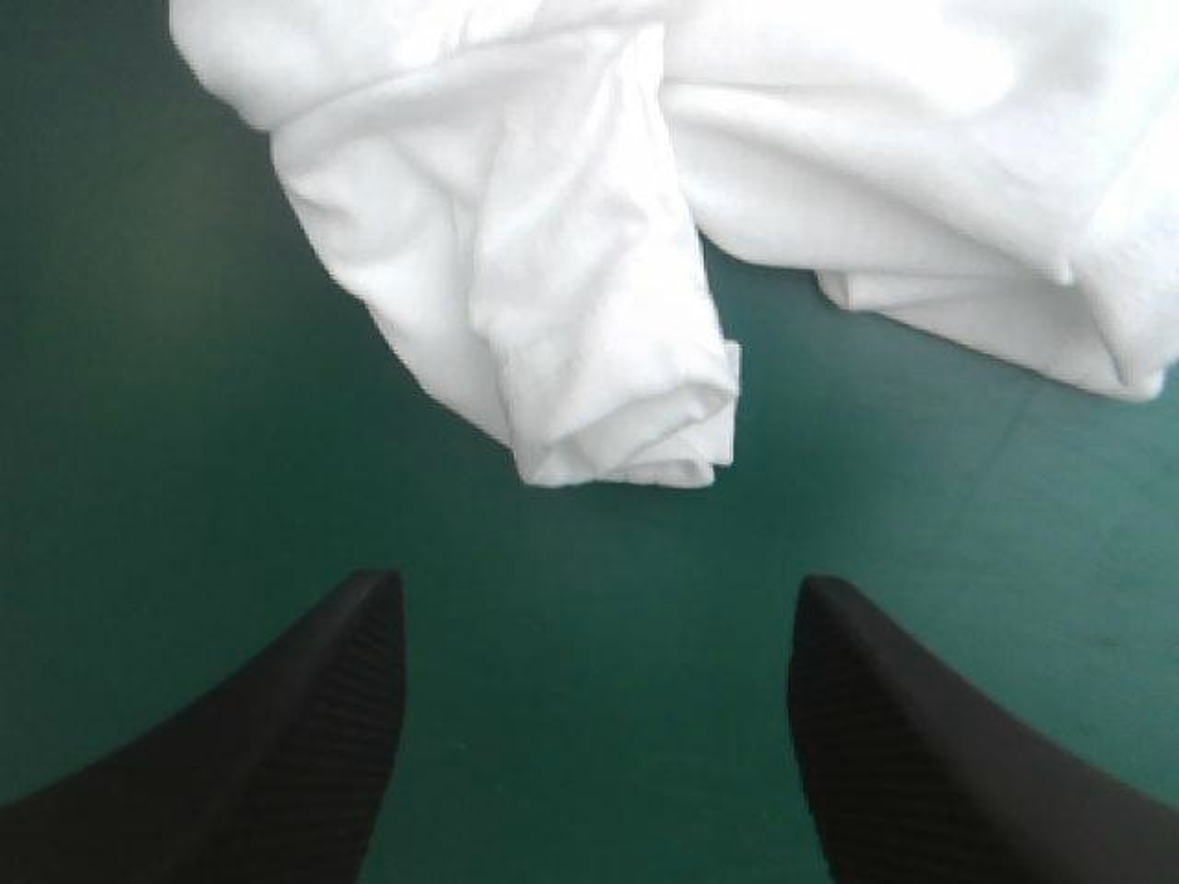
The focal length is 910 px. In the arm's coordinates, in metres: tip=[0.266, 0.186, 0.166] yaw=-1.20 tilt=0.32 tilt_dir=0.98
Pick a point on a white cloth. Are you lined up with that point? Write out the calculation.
White cloth: pixel (964, 157)
Going straight down, the gripper lands at: (657, 511)
Error right in the image ≈ 0.052 m
Error up in the image ≈ 0.070 m
Image right, in the arm's axes = (cos(yaw), sin(yaw)) = (cos(-1.20), sin(-1.20)) = (0.362, -0.932)
Image up, in the arm's axes = (-sin(yaw), cos(yaw)) = (0.932, 0.362)
Move = error right × image right + error up × image up = 0.052 × (0.362, -0.932) + 0.070 × (0.932, 0.362) = (0.084, -0.023) m
New position = tip + move = (0.266, 0.186) + (0.084, -0.023) = (0.350, 0.163) m
Distance to move = √(0.084² + (-0.023)²) = 0.087 m
Lined up (within 0.02 m)? 0.087 ≥ 0.02, so no
